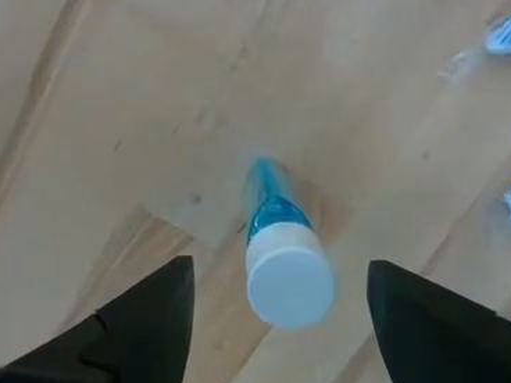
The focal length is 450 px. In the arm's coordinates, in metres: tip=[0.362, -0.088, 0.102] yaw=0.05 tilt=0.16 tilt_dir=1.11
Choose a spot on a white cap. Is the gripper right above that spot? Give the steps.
White cap: at (290, 283)
Where the gripper would land: (283, 278)
Error right in the image ≈ 0.000 m
Error up in the image ≈ 0.002 m
Image right, in the arm's axes = (cos(yaw), sin(yaw)) = (cos(0.05), sin(0.05)) = (0.999, 0.050)
Image up, in the arm's axes = (-sin(yaw), cos(yaw)) = (-0.050, 0.999)
Move = error right × image right + error up × image up = 0.000 × (0.999, 0.050) + 0.002 × (-0.050, 0.999) = (0.000, 0.002) m
Target = tip + move = (0.362, -0.088) + (0.000, 0.002) = (0.362, -0.086) m
Distance to move = √(0.000² + 0.002²) = 0.002 m
Lined up (within 0.02 m)? 0.002 < 0.02, so yes
